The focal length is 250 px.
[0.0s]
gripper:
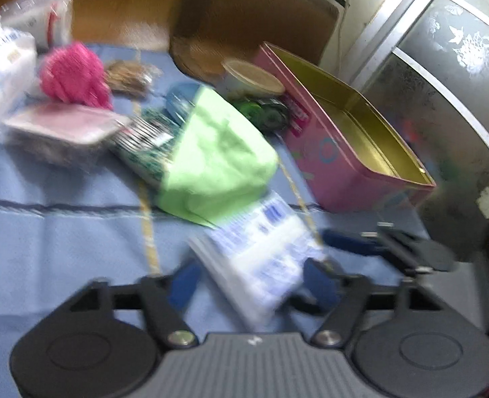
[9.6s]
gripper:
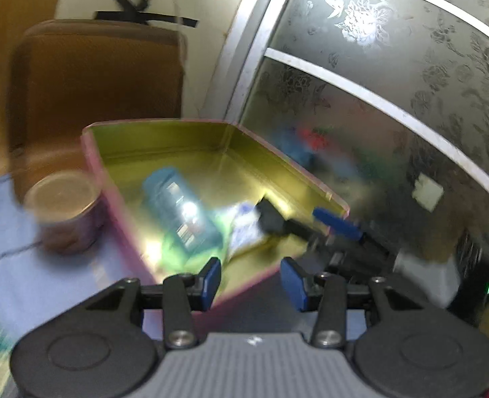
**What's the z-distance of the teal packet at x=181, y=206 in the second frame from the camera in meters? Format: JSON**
{"answer_m": 0.284}

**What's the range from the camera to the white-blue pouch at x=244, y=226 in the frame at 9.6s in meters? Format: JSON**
{"answer_m": 0.324}

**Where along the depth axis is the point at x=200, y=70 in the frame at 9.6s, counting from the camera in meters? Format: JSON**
{"answer_m": 0.539}

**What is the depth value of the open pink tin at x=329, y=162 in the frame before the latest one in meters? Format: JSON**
{"answer_m": 0.255}

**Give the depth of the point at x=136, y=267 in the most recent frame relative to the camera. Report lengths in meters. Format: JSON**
{"answer_m": 0.199}

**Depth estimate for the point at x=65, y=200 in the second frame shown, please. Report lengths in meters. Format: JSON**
{"answer_m": 0.209}

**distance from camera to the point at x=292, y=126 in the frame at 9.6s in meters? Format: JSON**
{"answer_m": 0.543}

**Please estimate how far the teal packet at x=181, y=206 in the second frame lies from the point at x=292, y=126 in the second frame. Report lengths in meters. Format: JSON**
{"answer_m": 0.361}

